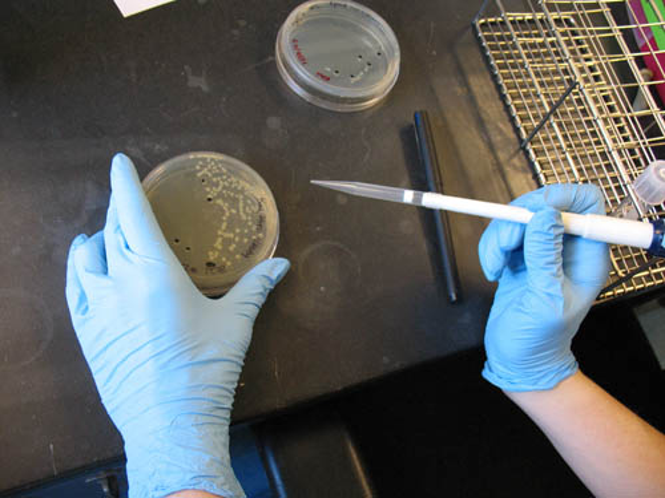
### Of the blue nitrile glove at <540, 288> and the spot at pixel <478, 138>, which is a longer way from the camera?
spot at pixel <478, 138>

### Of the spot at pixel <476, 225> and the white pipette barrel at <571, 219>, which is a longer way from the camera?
spot at pixel <476, 225>

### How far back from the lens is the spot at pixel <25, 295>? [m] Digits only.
0.314

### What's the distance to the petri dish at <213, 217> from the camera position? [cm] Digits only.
34.1

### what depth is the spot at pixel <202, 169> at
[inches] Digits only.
13.8

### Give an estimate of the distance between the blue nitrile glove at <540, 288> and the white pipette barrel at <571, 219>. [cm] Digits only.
4.6

